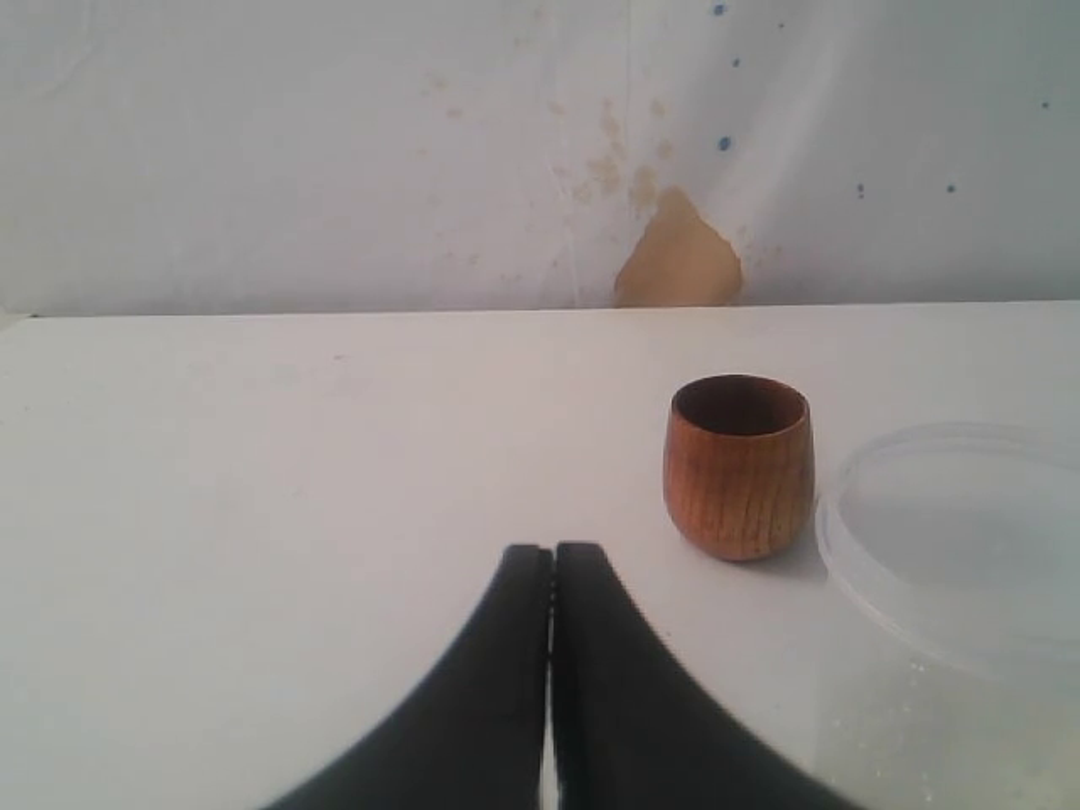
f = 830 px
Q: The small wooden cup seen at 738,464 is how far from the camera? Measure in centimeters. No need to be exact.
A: 38
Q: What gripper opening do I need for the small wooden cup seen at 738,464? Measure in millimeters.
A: 71
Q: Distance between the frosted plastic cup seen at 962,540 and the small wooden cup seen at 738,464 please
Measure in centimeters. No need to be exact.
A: 13
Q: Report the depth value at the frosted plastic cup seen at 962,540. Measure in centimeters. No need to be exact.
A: 42
